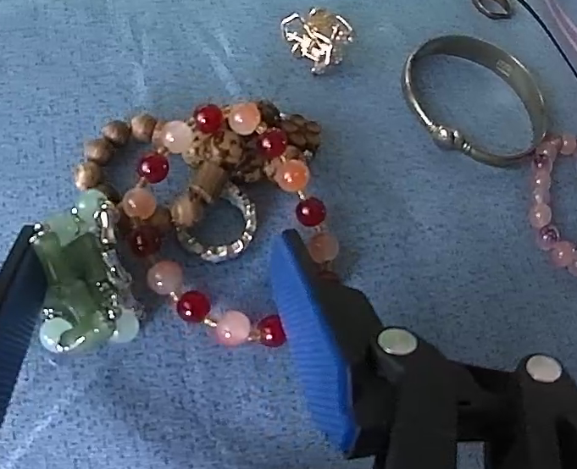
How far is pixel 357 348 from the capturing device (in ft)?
0.282

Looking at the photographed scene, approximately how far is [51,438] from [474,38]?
19.6 cm

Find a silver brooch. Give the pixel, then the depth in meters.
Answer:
[314, 37], 0.160 meters

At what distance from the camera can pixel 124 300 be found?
0.114m

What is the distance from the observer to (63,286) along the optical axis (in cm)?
10.3

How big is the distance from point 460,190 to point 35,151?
0.129 meters

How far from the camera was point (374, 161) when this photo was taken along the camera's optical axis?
0.519ft

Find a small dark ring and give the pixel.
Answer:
[492, 1]

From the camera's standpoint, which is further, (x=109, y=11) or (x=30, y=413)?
(x=109, y=11)

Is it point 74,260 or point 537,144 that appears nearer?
point 74,260

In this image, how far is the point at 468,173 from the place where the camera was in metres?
0.164

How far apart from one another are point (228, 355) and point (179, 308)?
0.64 inches

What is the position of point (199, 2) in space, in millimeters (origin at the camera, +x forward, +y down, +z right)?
(176, -85, -31)

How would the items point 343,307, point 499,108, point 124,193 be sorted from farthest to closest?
point 499,108, point 124,193, point 343,307

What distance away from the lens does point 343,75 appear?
17.4 centimetres

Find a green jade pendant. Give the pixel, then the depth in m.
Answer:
(81, 283), 0.105 m

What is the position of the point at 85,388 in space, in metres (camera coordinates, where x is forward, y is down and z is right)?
(0.108, 0.037, -0.043)

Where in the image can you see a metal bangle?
[475,96]

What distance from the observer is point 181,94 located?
15.4cm

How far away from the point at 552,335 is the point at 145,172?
0.129 meters

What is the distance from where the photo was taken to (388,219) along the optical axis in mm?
149
